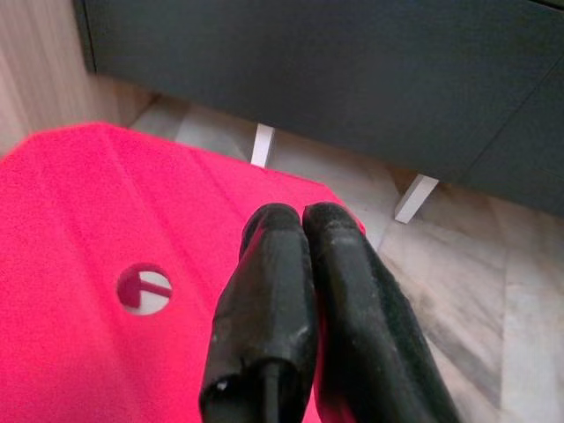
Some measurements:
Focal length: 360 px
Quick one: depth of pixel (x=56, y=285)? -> 7.6 in.
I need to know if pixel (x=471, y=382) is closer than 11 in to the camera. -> No.
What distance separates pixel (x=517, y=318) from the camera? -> 31.8 in.
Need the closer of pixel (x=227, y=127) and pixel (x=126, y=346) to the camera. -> Pixel (x=126, y=346).
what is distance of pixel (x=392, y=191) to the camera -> 40.5 in.
